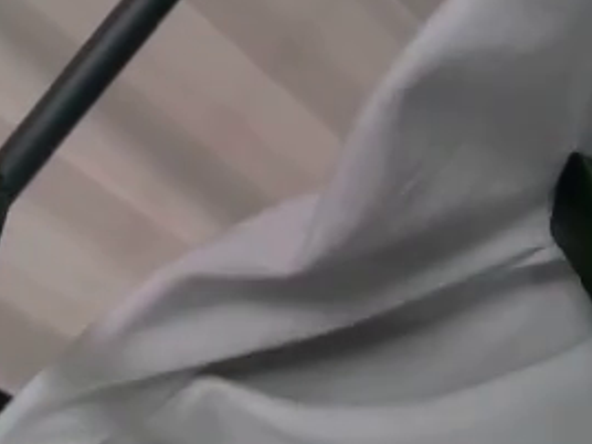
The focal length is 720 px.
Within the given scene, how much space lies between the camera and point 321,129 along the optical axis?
3.909 feet

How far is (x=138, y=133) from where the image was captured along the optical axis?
107.7 centimetres

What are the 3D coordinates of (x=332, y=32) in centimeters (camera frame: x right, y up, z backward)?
(5.5, 30.2, -113.6)

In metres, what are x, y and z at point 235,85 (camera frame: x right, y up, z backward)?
(-0.097, 0.214, -1.107)

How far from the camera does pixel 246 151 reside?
1.169 meters

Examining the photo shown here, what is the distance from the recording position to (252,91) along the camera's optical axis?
1121 millimetres

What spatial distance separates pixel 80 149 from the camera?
1043 millimetres

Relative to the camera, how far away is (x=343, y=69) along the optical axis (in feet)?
3.857

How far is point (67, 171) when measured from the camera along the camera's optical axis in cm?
105.8

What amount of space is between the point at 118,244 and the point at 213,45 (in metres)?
0.355

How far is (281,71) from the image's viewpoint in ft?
3.695

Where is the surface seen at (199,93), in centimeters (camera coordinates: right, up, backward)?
(-15.0, 19.9, -109.3)

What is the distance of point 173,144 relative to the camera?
1.107m
